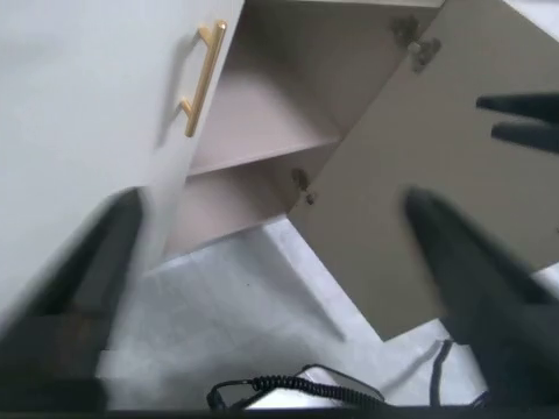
### How far is the spot at pixel (240, 140) from me, looking through this camera?
65.9cm

### Estimate the camera's range to the spot at pixel (464, 49).
59.4cm

### Camera distance of the spot at pixel (360, 203)?
83.1cm

### Estimate the camera's range to the spot at pixel (315, 191).
91.4cm

